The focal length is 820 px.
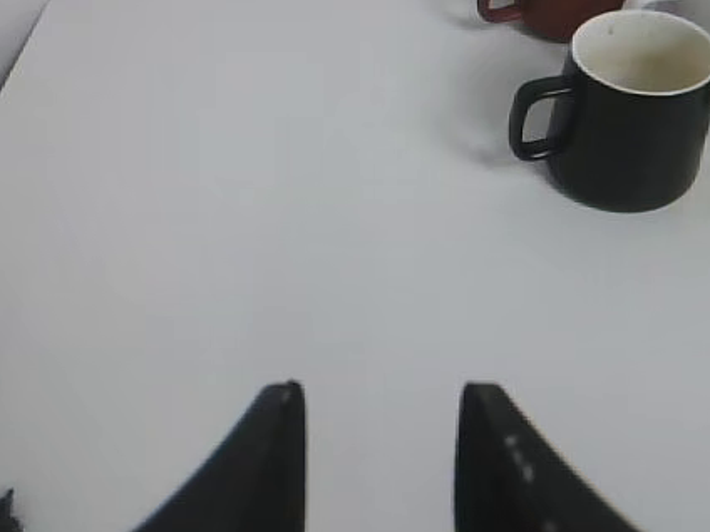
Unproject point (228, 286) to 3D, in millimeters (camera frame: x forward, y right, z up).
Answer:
(457, -70, -11)

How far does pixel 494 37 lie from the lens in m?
0.61

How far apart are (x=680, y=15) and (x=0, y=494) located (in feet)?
1.54

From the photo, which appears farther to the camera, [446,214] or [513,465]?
[446,214]

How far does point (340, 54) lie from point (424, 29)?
2.77 inches

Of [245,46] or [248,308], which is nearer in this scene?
[248,308]

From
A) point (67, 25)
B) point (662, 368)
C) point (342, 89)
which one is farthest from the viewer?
point (67, 25)

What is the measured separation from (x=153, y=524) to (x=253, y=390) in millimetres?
333

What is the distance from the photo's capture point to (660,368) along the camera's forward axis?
406 mm

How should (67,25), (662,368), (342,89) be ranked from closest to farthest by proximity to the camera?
(662,368)
(342,89)
(67,25)

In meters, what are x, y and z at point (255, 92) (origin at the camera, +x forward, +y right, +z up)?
(0.578, -0.071, 0.123)

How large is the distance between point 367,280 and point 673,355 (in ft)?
0.53

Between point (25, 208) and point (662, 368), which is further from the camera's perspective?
point (25, 208)

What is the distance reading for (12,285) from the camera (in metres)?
0.47

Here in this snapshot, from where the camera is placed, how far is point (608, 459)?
376mm

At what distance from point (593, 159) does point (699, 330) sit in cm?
10.7

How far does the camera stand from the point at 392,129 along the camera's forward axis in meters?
0.54

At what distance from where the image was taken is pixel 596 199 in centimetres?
47.4

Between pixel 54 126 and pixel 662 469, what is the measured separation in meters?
0.43

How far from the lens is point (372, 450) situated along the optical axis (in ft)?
1.26

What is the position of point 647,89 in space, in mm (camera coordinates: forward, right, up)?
(505, 180, 109)

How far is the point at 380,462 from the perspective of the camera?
0.38 meters

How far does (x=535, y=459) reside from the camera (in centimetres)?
9.5
